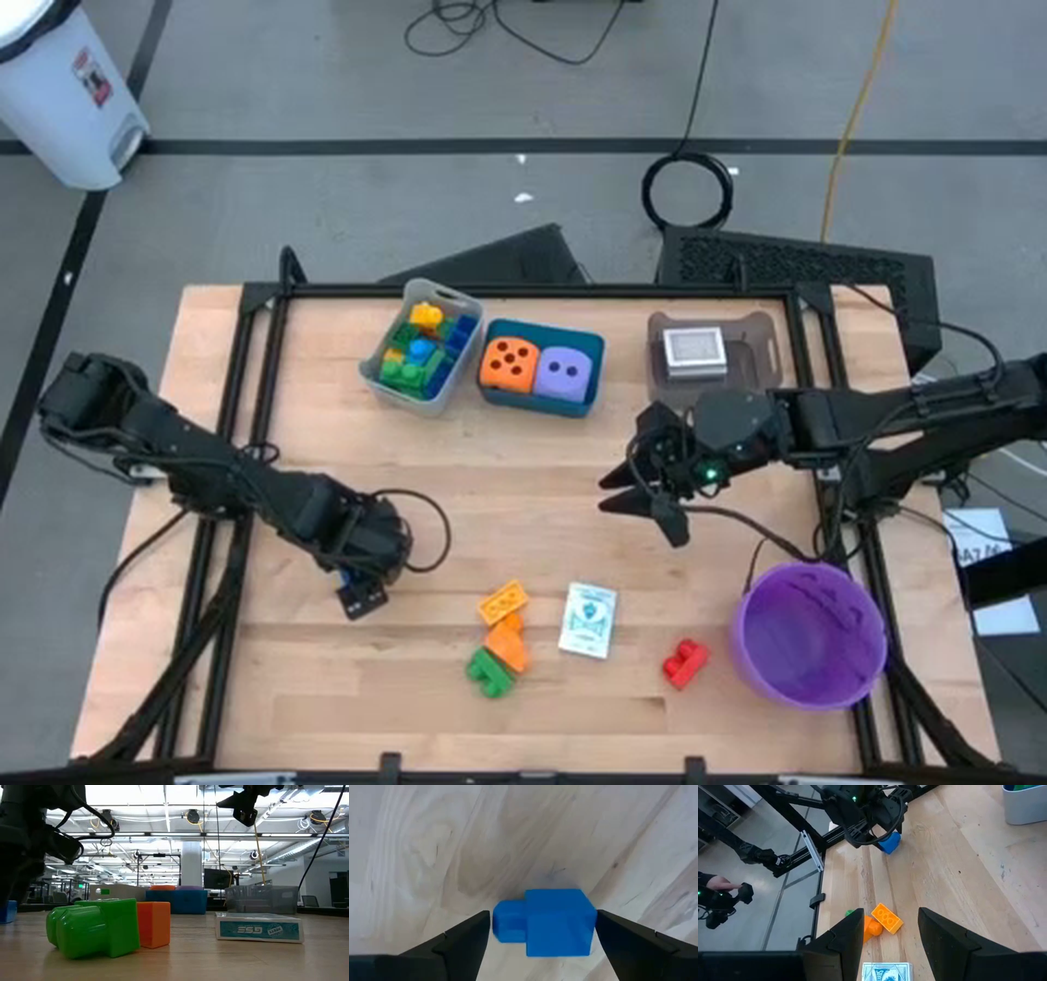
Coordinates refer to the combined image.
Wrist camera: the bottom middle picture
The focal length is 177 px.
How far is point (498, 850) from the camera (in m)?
0.11
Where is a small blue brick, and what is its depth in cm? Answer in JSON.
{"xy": [548, 920], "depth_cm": 9.7}
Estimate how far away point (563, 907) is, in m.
0.10
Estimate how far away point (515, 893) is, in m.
0.12
